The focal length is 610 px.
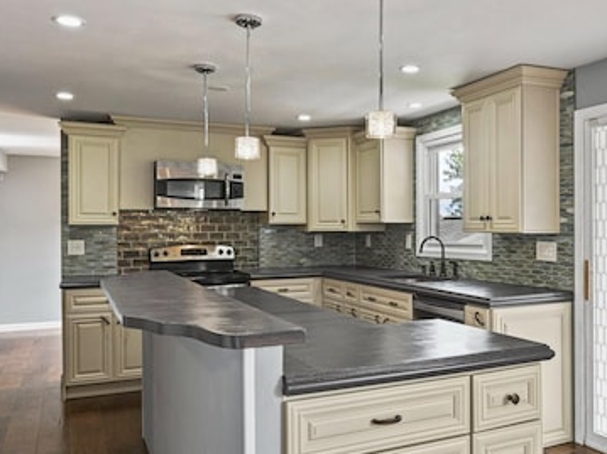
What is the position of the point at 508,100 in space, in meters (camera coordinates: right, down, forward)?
(1.32, -0.82, 3.80)

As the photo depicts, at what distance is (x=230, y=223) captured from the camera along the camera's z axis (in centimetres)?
618

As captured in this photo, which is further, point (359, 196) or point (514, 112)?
point (359, 196)

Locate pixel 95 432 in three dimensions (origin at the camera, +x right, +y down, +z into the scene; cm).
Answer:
(-138, 138, 426)

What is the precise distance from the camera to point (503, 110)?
3847mm

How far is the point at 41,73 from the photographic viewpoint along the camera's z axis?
4.06 m

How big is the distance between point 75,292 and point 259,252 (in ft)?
5.90

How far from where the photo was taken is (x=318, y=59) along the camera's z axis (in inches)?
143

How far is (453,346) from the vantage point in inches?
79.6

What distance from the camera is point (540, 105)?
3.75m

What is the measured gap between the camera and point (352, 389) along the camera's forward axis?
5.79ft

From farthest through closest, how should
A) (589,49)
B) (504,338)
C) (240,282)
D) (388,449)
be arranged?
(240,282)
(589,49)
(504,338)
(388,449)

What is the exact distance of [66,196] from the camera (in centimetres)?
549

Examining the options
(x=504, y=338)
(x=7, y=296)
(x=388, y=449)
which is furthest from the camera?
(x=7, y=296)

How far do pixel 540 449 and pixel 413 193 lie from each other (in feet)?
11.9

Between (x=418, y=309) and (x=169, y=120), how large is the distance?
292 cm

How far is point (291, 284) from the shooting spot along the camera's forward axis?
5621 millimetres

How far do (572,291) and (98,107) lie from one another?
12.8ft

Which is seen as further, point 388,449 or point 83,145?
point 83,145

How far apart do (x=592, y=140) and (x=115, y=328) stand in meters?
3.96

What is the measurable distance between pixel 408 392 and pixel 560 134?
8.67 ft

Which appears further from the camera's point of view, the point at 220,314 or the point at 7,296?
the point at 7,296

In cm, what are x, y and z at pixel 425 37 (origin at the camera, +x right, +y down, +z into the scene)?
(65, -100, 315)
